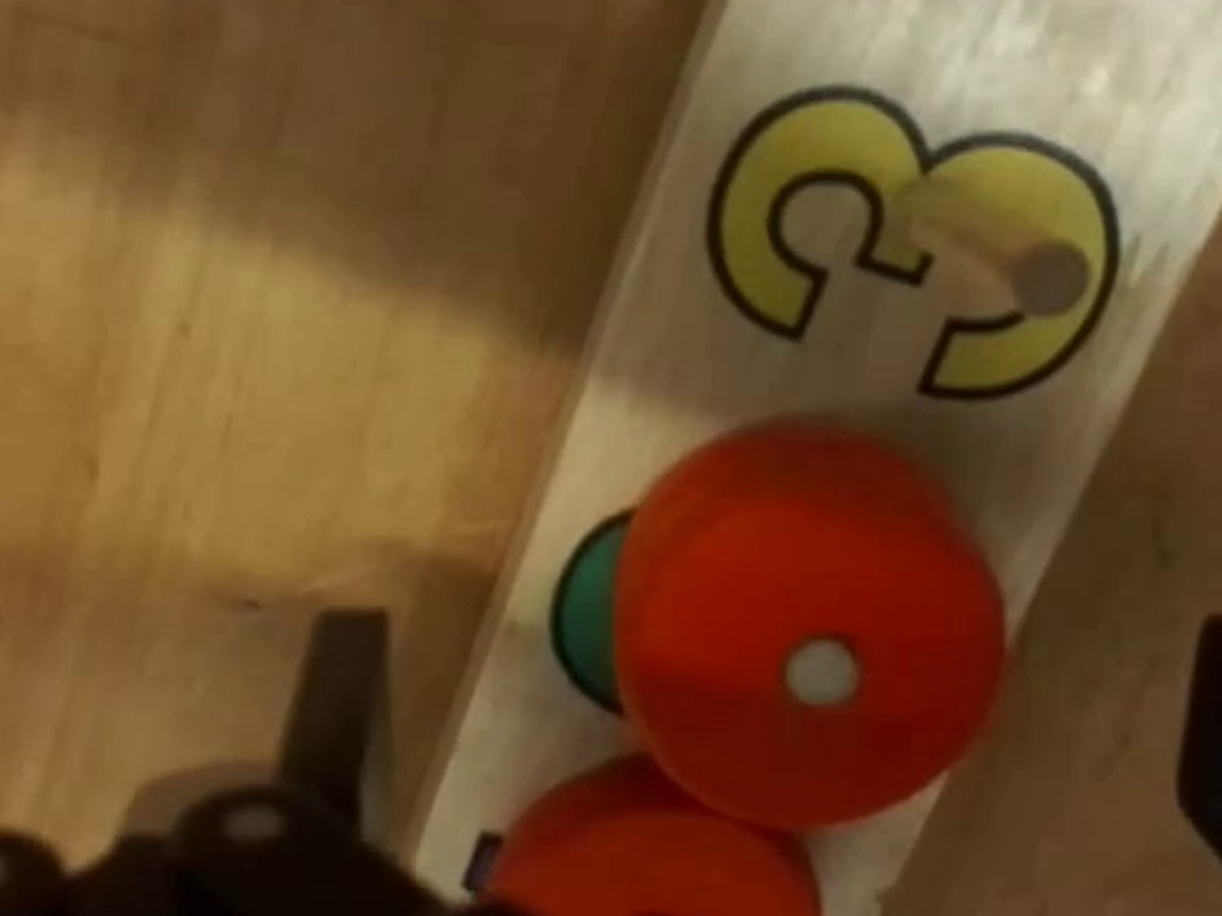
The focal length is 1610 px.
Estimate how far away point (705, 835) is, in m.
0.168
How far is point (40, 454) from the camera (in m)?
0.176
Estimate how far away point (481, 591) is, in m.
0.183
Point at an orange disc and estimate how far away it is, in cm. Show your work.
Location: (804, 586)
Edge pixels: (809, 426), (809, 829)
Size in the image = 829 − 426 = 403 px
Real size ≈ 3.9 cm
Distance = focal length × real size / size in the image = 1610 × 3.9 / 403 = 15.6 cm
